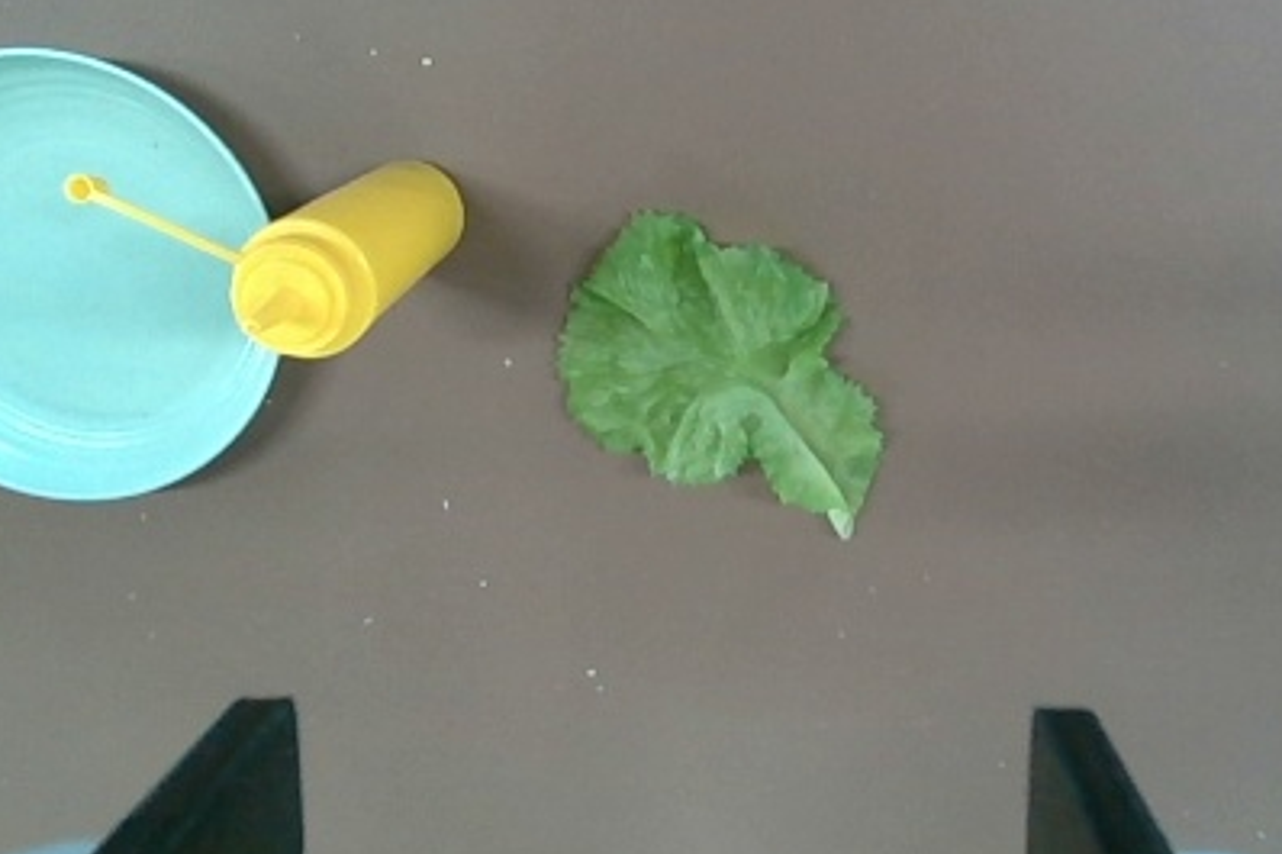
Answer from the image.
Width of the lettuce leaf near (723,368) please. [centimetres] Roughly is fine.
15 centimetres
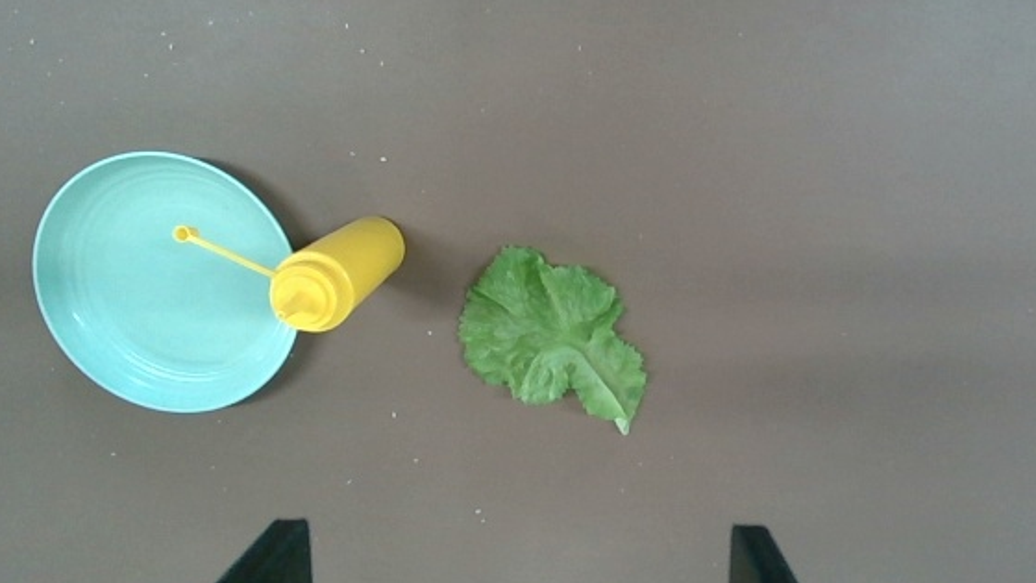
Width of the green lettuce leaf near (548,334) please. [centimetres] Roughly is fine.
15 centimetres
